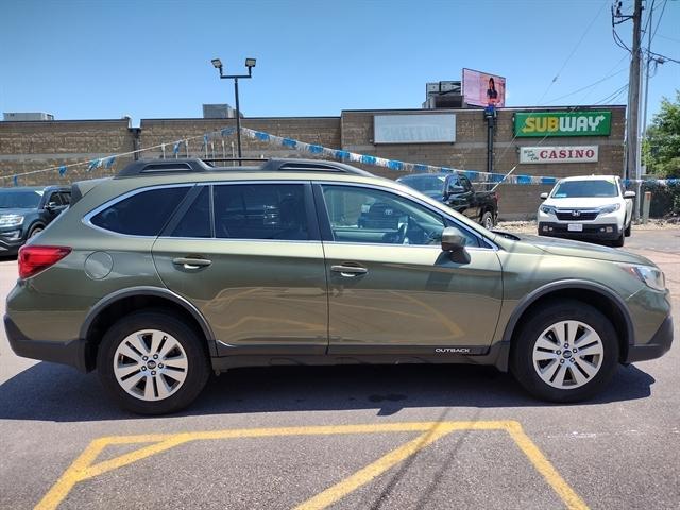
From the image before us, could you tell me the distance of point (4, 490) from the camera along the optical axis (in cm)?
287

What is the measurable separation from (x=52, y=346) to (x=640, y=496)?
3.76m

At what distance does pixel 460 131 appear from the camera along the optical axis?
2311cm

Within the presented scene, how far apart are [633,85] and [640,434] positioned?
1929 centimetres

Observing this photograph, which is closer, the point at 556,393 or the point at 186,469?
the point at 186,469

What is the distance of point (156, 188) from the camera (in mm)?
3918

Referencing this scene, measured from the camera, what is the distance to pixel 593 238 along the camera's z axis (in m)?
13.1

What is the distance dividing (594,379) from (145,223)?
346cm

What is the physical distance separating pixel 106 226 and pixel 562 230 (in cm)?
1133

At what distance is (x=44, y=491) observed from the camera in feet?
9.37

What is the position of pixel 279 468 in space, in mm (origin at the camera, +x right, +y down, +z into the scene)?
(-346, 1229, 3057)

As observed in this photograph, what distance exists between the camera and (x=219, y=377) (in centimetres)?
457

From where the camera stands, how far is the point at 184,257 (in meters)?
3.69

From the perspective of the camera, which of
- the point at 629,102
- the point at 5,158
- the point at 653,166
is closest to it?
the point at 629,102

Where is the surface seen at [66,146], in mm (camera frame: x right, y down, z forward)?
(-12058, -4800, 23359)

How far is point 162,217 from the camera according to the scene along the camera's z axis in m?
3.86

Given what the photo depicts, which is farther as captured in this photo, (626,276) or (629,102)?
(629,102)

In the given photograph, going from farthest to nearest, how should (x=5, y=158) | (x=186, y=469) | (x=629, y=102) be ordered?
(x=5, y=158) > (x=629, y=102) > (x=186, y=469)

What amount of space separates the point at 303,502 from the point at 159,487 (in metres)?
0.80

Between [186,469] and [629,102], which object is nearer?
[186,469]

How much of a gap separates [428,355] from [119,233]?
239cm

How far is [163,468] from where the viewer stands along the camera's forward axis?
3076 mm

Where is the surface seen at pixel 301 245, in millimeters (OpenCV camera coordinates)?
(-274, -64, 3740)
